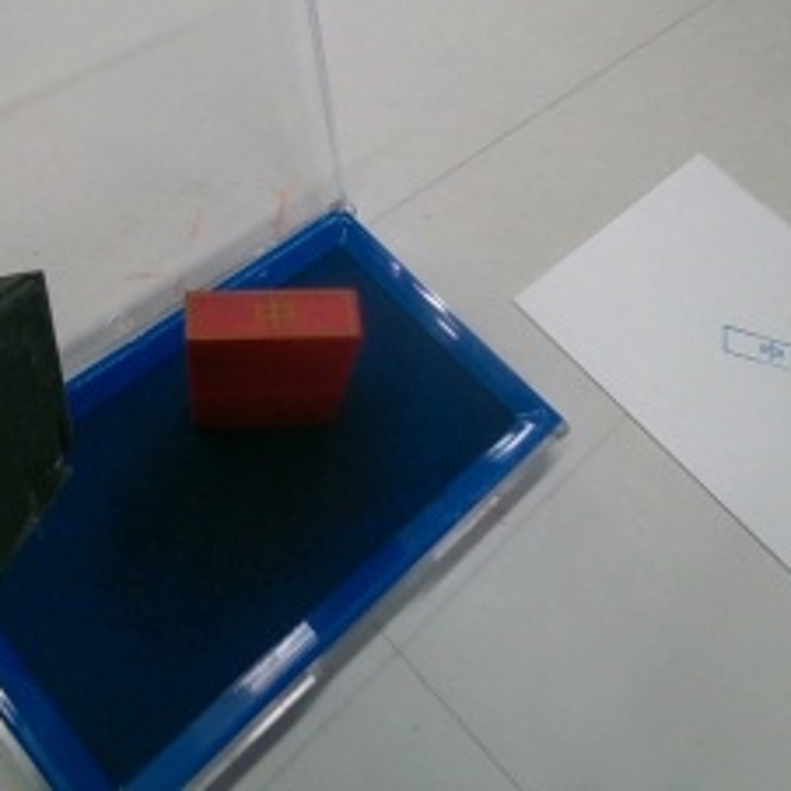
To group a napkin with the blue tray at pixel x=222, y=544, which side of the photo, left or right, should it be placed on?
Left.

Would you be wrong to say the red block at pixel x=271, y=341 is in neither the centre nor the right of the picture?
No.

Is a right pan the correct fix for the blue tray at pixel x=222, y=544 being off-centre?
No.

